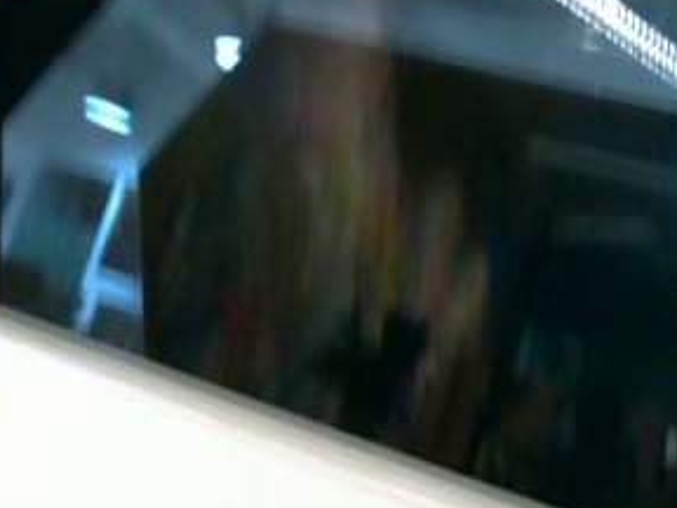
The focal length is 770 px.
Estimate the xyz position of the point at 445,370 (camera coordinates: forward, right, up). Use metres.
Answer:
(0.850, 0.123, -0.132)

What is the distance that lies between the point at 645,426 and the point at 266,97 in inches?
23.84

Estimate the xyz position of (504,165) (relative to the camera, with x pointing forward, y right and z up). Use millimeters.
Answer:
(888, 196, 102)

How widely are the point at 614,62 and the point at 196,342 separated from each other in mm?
599

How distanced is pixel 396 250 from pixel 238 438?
28.6cm

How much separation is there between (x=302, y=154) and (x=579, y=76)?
34.6 cm

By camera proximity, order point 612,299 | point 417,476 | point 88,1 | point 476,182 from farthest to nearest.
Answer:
1. point 88,1
2. point 476,182
3. point 612,299
4. point 417,476

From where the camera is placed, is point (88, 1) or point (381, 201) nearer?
point (381, 201)

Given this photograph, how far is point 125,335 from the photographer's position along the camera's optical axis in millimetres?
987

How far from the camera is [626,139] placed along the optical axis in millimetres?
849

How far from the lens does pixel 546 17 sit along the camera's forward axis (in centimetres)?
91.0

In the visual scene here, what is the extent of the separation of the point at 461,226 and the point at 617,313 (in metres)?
0.203

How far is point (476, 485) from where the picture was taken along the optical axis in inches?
29.26

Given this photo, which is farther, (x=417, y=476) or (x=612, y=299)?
(x=612, y=299)

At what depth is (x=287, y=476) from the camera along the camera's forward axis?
2.478ft

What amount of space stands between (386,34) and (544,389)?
1.559 feet

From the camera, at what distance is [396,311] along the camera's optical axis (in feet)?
2.913

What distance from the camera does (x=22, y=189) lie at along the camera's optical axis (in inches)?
42.66

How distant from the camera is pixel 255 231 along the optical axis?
0.969 meters

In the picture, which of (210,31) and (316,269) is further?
(210,31)

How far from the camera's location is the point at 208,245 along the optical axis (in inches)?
38.80

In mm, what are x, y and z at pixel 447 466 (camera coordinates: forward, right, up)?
(813, 121, -233)

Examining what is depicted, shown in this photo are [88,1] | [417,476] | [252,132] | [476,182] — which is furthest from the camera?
[88,1]
